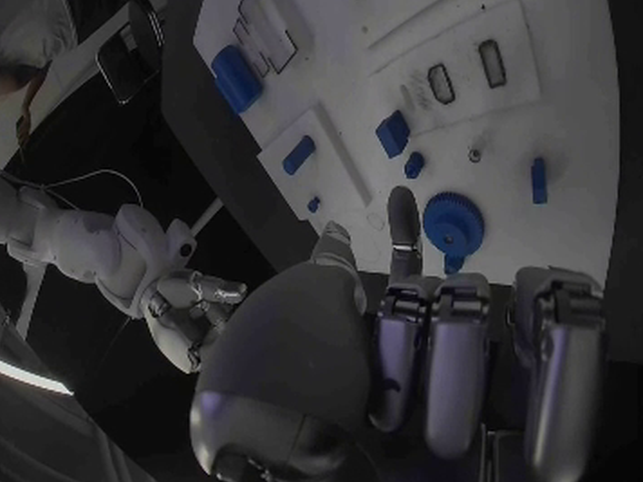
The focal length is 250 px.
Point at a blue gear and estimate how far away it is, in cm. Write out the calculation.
Position in the image: (452, 222)
Edge pixels: (431, 241), (480, 214)
Size in pixels = sqrt((480 - 431)^2 + (241 - 214)^2) = 56 px
Physical size ≈ 4.8 cm
Distance from the camera = focal length * physical size / size in pixels = 250 * 4.8 / 56 = 21.4 cm
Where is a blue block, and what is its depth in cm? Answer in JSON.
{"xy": [392, 132], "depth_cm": 16.5}
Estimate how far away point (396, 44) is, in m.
0.15
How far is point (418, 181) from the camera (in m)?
0.21
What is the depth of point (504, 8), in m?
0.09
